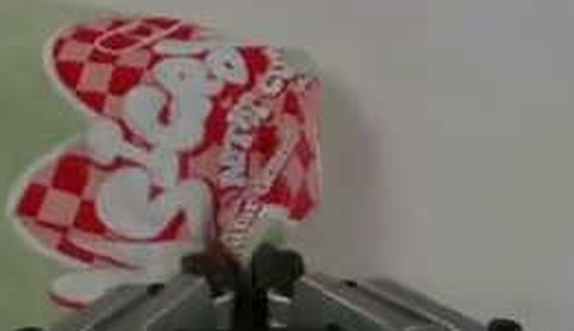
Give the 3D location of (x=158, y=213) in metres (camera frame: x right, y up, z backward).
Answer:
(-0.041, -0.015, -0.229)

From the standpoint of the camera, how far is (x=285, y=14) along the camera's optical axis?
36.8cm

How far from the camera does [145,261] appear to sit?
9.62 inches

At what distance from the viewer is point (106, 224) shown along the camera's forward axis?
223 millimetres

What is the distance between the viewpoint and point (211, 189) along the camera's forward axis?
0.231 meters

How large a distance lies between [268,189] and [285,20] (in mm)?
152

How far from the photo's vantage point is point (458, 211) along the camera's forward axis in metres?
0.274

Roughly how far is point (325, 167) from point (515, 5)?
16.9 cm

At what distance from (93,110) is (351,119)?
0.114 metres

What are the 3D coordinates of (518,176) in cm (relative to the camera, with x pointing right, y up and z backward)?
(8.9, -0.4, -29.1)

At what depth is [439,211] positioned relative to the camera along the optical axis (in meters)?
0.273

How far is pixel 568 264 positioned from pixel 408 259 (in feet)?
0.181

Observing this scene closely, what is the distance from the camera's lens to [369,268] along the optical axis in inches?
9.84

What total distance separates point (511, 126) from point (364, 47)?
7.9 centimetres

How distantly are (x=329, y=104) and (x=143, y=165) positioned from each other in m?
0.108

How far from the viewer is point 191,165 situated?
0.234 meters

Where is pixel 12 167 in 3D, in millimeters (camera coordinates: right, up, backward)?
(-91, -1, -235)

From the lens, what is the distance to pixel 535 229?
0.271m
